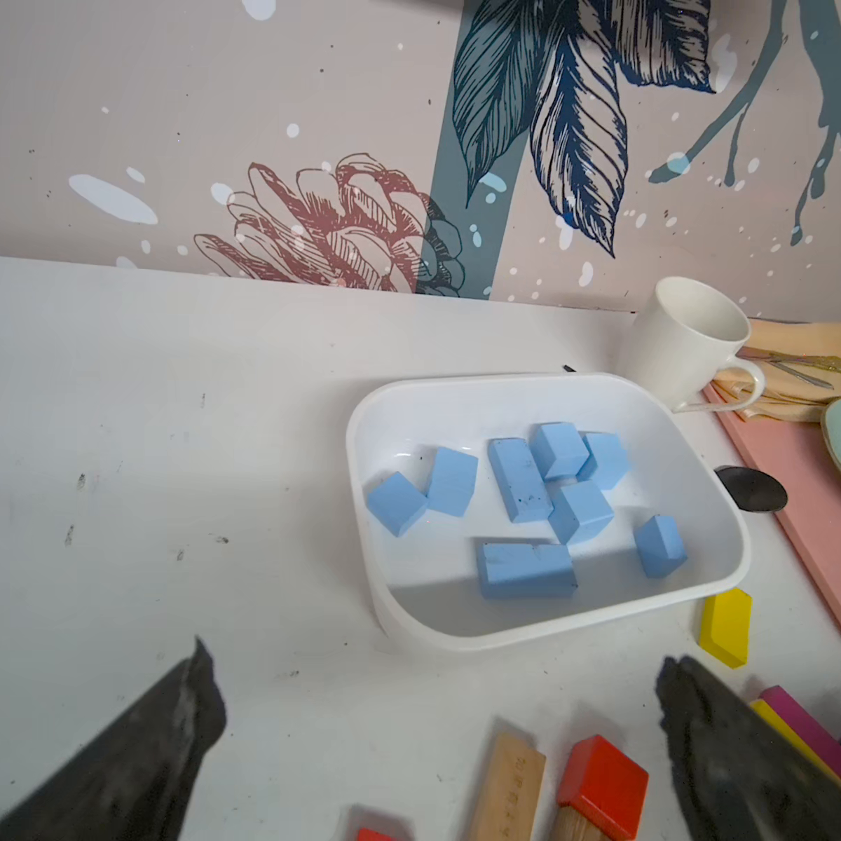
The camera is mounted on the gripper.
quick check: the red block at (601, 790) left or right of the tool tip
Right.
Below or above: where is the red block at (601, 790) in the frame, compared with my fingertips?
Below.
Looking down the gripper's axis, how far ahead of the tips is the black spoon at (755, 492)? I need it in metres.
~0.255 m.
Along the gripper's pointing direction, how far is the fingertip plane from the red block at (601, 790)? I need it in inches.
~2.4 in.
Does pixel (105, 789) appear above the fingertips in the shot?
No.
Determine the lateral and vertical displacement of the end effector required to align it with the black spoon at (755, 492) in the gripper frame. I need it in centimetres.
Right: 26.5 cm, down: 14.3 cm.
